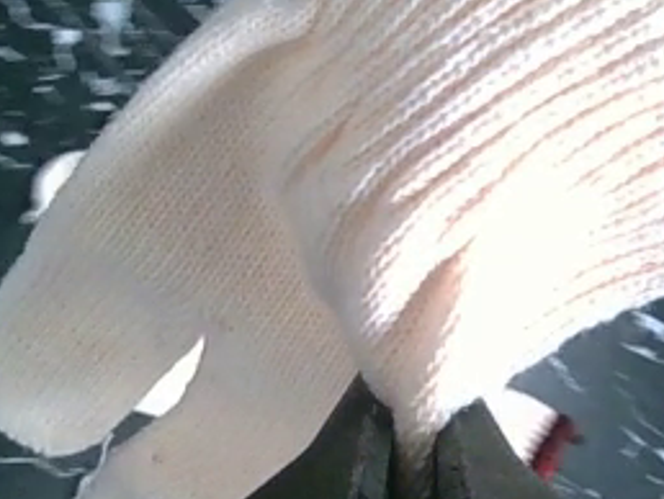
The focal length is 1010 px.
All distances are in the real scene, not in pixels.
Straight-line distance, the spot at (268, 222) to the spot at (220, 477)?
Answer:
45 millimeters
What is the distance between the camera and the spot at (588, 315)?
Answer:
127 millimeters
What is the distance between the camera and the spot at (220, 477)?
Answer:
161 millimeters
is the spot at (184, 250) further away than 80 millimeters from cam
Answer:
yep
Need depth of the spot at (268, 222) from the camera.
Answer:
143 millimeters
